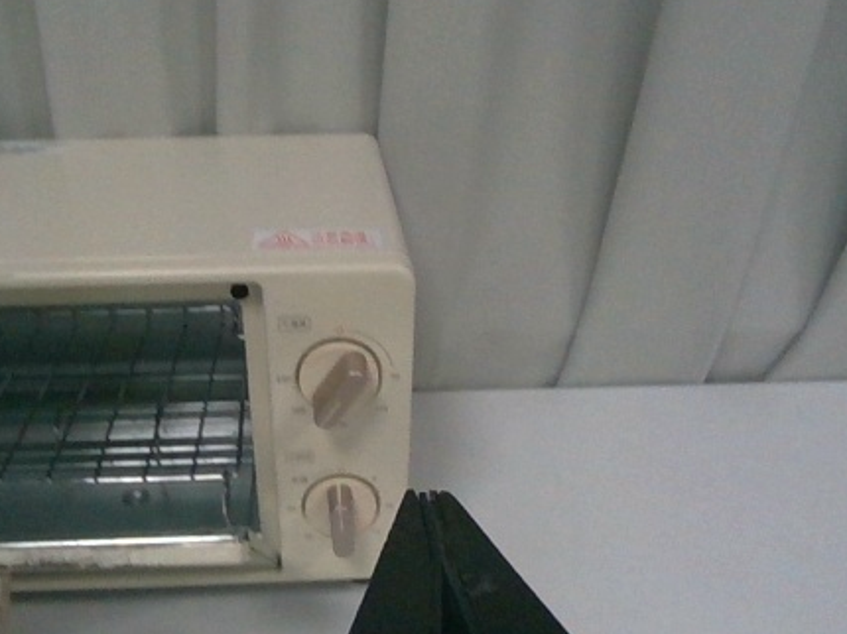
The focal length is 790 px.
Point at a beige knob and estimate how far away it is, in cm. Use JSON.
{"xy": [339, 371], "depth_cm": 33.5}
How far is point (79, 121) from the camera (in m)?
0.479
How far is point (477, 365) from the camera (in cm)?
59.6
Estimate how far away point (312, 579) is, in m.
0.401
